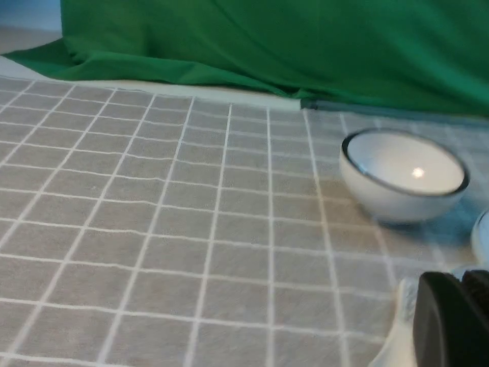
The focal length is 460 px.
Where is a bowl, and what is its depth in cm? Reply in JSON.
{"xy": [403, 174], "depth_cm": 42.8}
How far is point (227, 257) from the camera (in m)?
0.339
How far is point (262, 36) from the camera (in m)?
0.597
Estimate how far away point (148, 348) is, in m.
0.266
